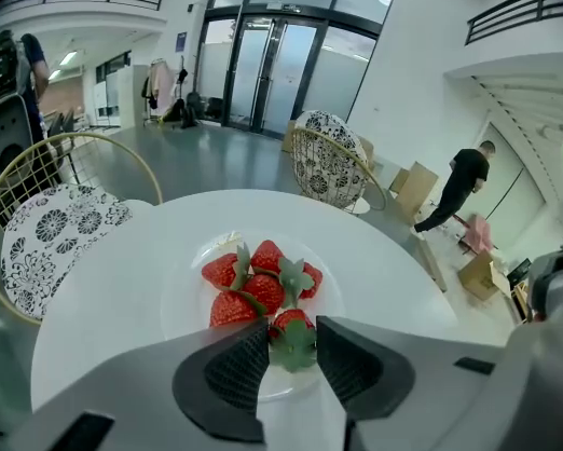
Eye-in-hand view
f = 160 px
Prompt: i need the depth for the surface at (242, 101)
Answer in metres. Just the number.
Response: 3.012

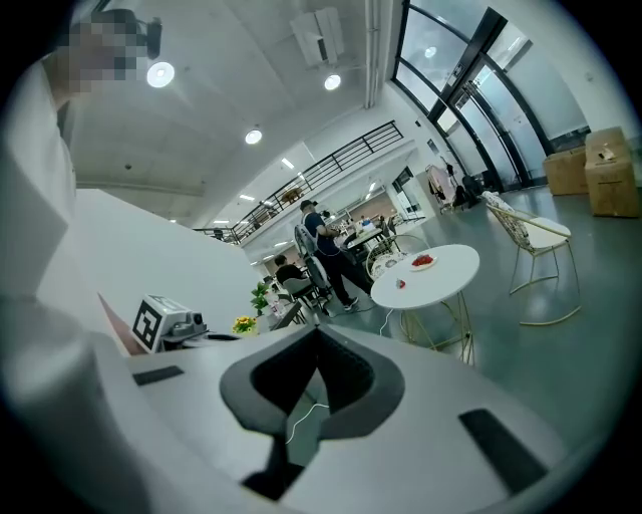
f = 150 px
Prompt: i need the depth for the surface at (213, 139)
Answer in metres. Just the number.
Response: 3.437

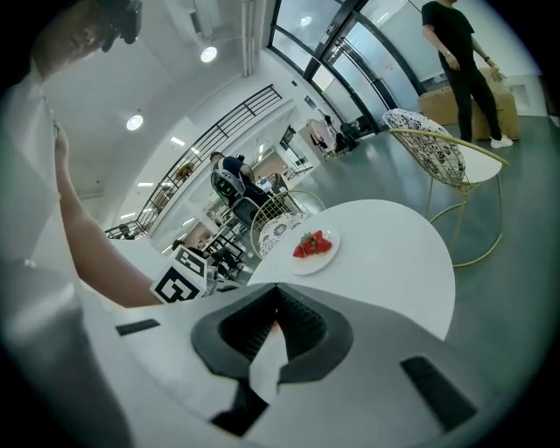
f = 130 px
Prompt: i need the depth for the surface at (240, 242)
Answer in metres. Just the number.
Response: 3.756

